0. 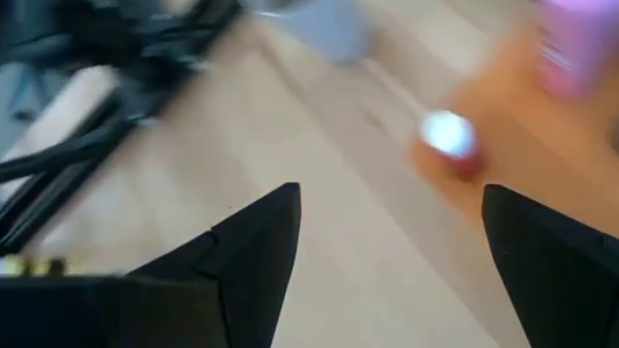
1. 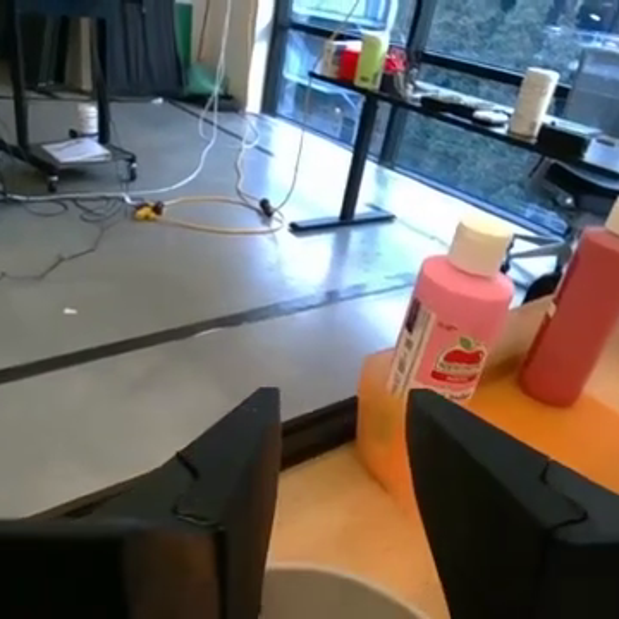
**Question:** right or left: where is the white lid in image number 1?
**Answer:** right

